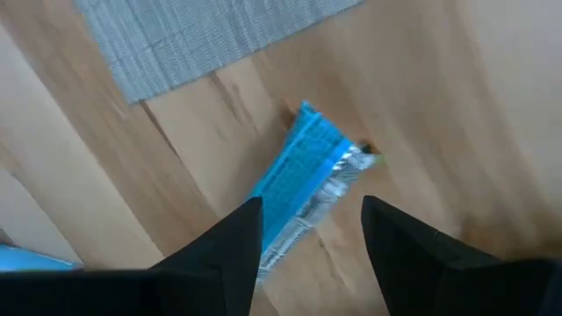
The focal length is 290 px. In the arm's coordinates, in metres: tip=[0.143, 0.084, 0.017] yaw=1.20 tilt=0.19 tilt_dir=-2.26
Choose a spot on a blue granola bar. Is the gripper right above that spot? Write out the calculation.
Blue granola bar: at (306, 175)
Spot straight below the gripper: (315, 196)
Offset right in the image ≈ -0.005 m
Offset up in the image ≈ 0.009 m
Image right, in the arm's axes = (cos(yaw), sin(yaw)) = (cos(1.20), sin(1.20)) = (0.362, 0.932)
Image up, in the arm's axes = (-sin(yaw), cos(yaw)) = (-0.932, 0.362)
Move = offset right × image right + offset up × image up = -0.005 × (0.362, 0.932) + 0.009 × (-0.932, 0.362) = (-0.010, -0.001) m
Goal = tip + move = (0.143, 0.084) + (-0.010, -0.001) = (0.133, 0.083) m
Distance to move = √((-0.010)² + (-0.001)²) = 0.010 m
Lined up (within 0.02 m)? 0.010 < 0.02, so yes
